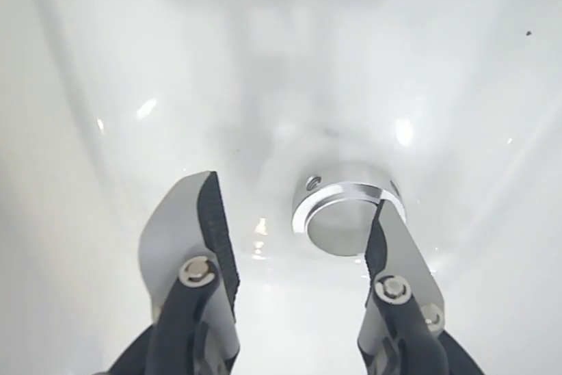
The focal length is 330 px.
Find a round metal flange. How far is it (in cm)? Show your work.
Location: (338, 200)
Endpoints: (306, 235), (387, 173)
Span in pixels = √((387 − 306)² + (235 − 173)²) = 102 px
Physical span ≈ 4.4 cm
Depth = focal length × physical span / span in pixels = 330 × 4.4 / 102 = 14.2 cm
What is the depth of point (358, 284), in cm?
19.5
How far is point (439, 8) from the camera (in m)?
0.10
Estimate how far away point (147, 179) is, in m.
0.15
